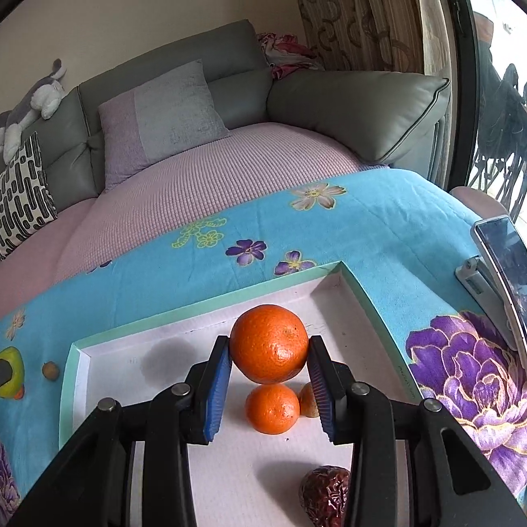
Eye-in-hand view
depth reading for the orange at column 268, row 339: 0.11 m
the orange at column 268, row 339 aperture needed: 0.04 m
lens-to-small brown fruit at column 307, row 399 distance: 0.15 m
the blue floral cloth observed depth: 0.25 m
